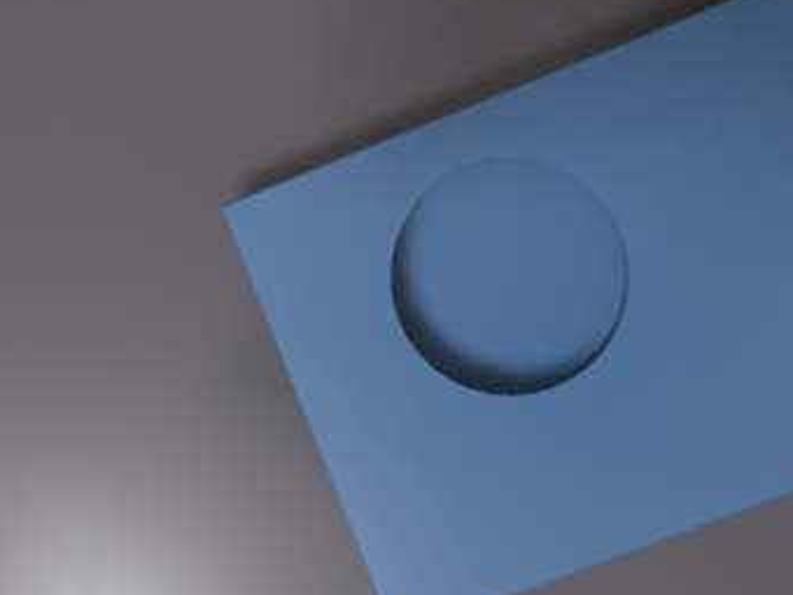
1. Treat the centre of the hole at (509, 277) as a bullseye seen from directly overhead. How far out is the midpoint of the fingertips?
About 2.4 cm
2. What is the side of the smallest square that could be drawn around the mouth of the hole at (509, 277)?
About 3.8 cm
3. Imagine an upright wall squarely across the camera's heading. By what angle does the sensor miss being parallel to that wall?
About 84 degrees
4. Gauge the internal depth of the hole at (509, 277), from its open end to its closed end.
About 0.5 cm
